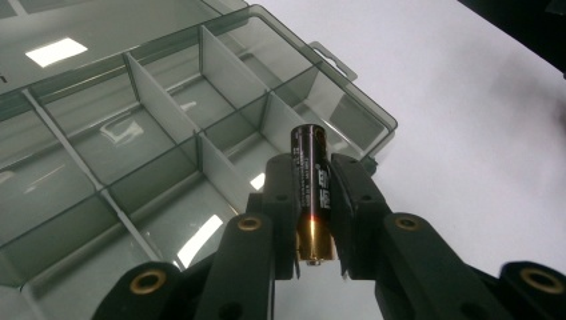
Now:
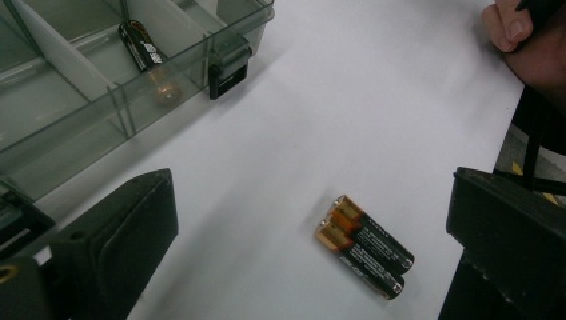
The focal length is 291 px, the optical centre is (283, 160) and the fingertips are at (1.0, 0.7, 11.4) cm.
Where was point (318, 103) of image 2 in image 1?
[423, 208]
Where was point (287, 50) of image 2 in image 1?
[390, 152]
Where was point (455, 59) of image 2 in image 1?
[547, 153]
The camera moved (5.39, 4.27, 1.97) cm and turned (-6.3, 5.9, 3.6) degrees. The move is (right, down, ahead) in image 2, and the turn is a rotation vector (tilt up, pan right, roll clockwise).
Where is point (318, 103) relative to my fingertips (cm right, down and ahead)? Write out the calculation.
Match in image 1: (423, 208)
Lens distortion: small
Without the rotation = (423, 208) rotated by (6.3, -5.9, -3.6) degrees = (388, 167)
Parallax in x = 388 - 318 = 70 px
Pixels from centre = 388 - 283 = 105 px
Depth = (focal length · move right - pixels from centre · move ahead) / parallax = (291 · 5.39 - 105 · 1.97) / 70 = (1568.49 - 206.85) / 70 = 1361.64 / 70 = 19.5 cm
Right of the camera = (x - centre x) · depth / focal length = (318 - 283) · 19.5 / 291 = 2.3 cm
Down from the camera = (y - centre y) · depth / focal length = (103 - 160) · 19.5 / 291 = -3.8 cm
From the fingertips = (right, down, depth) - fingertips = (2.3, -3.8, 19.5) - (1.0, 0.7, 11.4) = (1.3, -4.5, 8.1) cm
If I closed now, would that point be between the fingertips? no
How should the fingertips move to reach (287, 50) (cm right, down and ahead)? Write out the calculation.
Match in image 1: (390, 152)
Lens distortion: small
Without the rotation = (390, 152) rotated by (6.3, -5.9, -3.6) degrees = (356, 115)
Parallax in x = 356 - 287 = 69 px
Pixels from centre = 356 - 283 = 73 px
Depth = (focal length · move right - pixels from centre · move ahead) / parallax = (291 · 5.39 - 73 · 1.97) / 69 = (1568.49 - 143.81) / 69 = 1424.68 / 69 = 20.6 cm
Right of the camera = (x - centre x) · depth / focal length = (287 - 283) · 20.6 / 291 = 0.3 cm
Down from the camera = (y - centre y) · depth / focal length = (50 - 160) · 20.6 / 291 = -7.8 cm
From the fingertips = (right, down, depth) - fingertips = (0.3, -7.8, 20.6) - (1.0, 0.7, 11.4) = (-0.7, -8.5, 9.2) cm
If I closed now, would that point be between the fingertips? no
